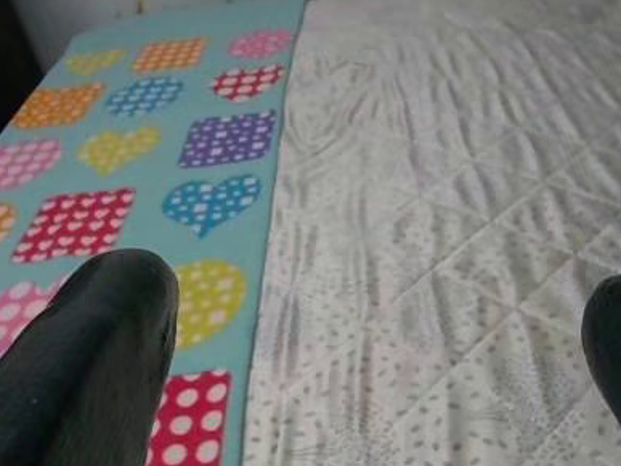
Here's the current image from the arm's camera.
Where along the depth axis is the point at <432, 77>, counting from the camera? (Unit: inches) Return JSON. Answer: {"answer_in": 39.2}
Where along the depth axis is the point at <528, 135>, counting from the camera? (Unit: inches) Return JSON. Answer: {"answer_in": 32.2}
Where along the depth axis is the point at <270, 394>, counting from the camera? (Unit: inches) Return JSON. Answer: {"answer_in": 22.3}
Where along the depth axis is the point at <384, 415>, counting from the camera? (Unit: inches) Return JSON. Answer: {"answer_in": 20.6}
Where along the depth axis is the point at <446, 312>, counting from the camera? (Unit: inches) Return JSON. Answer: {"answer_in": 23.6}
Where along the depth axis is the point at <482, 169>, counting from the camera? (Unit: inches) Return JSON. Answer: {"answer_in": 30.6}
